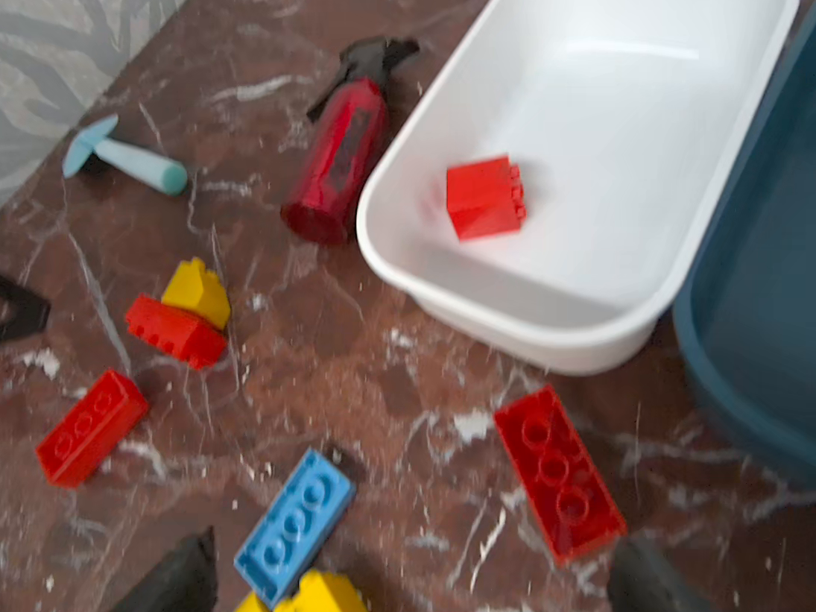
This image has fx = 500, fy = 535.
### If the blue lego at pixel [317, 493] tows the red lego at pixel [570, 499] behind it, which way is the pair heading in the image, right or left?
left

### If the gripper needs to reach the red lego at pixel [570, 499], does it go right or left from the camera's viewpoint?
right

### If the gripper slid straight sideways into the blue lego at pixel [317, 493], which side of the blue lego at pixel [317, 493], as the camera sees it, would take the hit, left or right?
right

